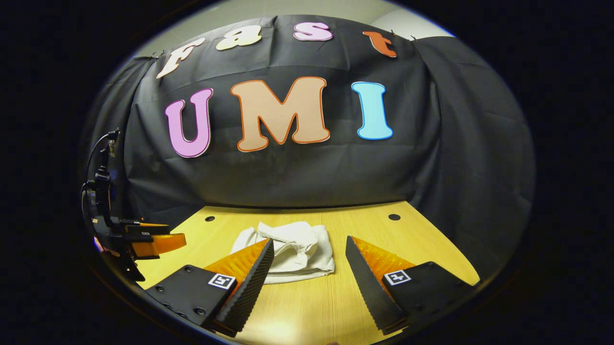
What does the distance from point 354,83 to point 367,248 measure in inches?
26.65

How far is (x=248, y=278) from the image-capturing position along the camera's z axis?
7.3 centimetres

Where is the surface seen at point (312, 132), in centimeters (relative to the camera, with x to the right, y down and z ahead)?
(2.1, -19.5, 58.2)

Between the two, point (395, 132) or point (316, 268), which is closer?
point (316, 268)

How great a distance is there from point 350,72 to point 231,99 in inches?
20.28

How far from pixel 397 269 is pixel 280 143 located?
575mm

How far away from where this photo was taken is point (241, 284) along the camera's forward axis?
65 mm

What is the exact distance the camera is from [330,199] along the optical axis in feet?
2.20

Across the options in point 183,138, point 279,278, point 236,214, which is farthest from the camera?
point 236,214

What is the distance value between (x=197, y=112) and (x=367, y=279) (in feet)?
2.44

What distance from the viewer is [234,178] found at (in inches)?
24.84

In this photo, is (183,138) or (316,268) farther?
(183,138)

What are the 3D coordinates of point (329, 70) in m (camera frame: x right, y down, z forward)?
(0.088, -0.493, 0.483)

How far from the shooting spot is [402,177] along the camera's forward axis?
2.055 feet

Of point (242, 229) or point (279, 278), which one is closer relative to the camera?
point (279, 278)

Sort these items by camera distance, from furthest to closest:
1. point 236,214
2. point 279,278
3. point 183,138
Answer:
1. point 236,214
2. point 183,138
3. point 279,278

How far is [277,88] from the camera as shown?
1.617 ft

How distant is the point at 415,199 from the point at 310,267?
0.66 metres

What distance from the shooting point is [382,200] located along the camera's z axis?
0.67m

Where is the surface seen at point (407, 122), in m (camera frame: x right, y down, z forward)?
(0.453, -0.279, 0.555)

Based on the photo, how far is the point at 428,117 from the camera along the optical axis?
53.7 cm

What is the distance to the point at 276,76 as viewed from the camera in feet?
1.54

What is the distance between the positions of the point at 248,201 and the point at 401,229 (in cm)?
67.5
